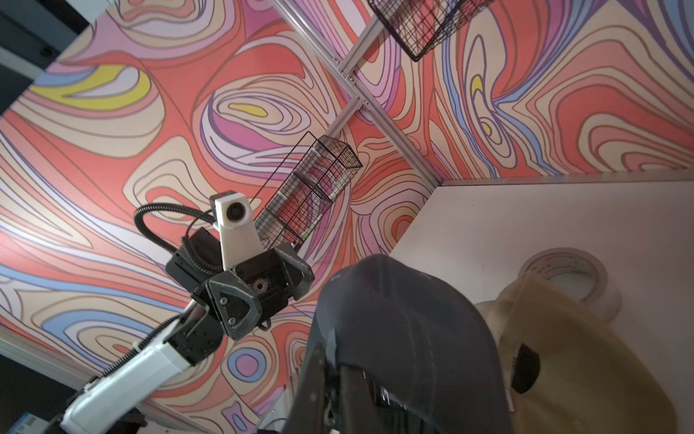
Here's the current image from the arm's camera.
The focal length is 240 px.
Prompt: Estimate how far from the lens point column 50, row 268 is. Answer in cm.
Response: 57.2cm

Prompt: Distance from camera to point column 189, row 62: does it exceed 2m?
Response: no

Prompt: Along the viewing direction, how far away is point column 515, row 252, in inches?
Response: 18.3in

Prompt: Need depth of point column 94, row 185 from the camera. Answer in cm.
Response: 58.4cm

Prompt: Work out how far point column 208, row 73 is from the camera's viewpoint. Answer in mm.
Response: 638mm

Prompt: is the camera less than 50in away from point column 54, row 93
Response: yes

